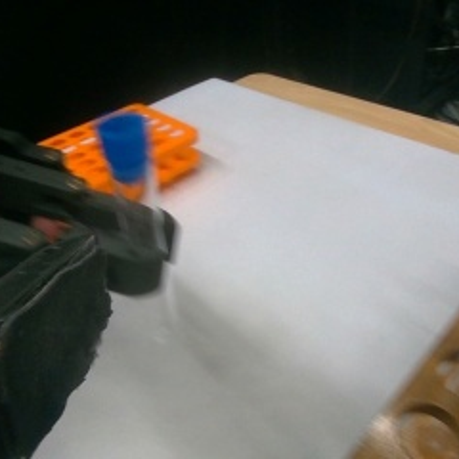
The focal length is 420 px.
Could you tell me whether the blue cap @ (123,129) would fit into a gap 1 inch wide?
=> Yes
how long is the blue cap @ (123,129)
In inches, please. Just the number.
=> 0.8
Where along the depth axis is the blue cap @ (123,129), counting from the camera in inches? Just the number.
=> 5.0
